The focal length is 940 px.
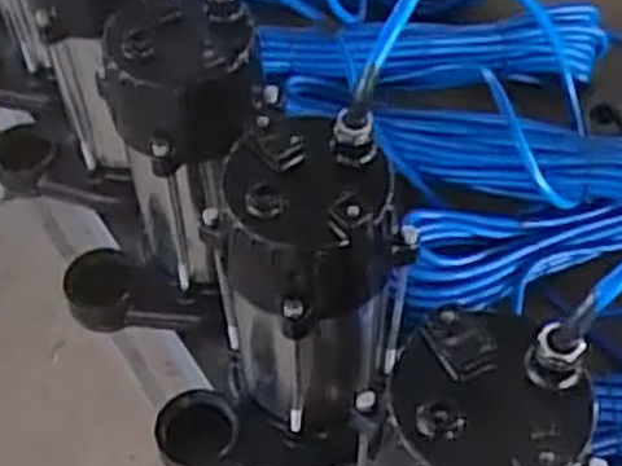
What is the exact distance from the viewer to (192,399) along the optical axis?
0.614 m

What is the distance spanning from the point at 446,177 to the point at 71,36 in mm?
303

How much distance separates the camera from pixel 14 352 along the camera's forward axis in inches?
62.85

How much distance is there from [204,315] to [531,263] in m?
0.234

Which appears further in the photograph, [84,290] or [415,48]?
[415,48]

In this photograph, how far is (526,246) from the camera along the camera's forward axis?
2.233ft

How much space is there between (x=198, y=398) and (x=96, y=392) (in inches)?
38.86

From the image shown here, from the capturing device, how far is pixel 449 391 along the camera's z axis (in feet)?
1.309

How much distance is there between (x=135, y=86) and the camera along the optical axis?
1.695 feet

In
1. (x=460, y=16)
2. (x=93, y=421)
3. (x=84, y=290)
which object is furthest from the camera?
(x=93, y=421)

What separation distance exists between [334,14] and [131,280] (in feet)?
0.890

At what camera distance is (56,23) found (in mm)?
618

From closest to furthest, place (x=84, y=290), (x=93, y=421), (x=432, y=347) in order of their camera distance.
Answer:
(x=432, y=347)
(x=84, y=290)
(x=93, y=421)

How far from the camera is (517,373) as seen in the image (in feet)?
1.329

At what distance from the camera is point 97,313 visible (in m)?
0.679

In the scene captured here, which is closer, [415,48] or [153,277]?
[153,277]

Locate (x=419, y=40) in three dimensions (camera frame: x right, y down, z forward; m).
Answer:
(0.091, -0.163, 0.819)

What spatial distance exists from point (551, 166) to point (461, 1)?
10.58 inches

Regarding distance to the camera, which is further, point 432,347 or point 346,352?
point 346,352

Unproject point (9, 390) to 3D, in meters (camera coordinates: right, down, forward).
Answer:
(-0.515, 0.269, 1.564)

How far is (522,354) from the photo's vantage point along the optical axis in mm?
406

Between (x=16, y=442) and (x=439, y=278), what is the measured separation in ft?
3.529

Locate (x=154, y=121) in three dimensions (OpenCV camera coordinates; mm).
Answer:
(-88, -63, 531)
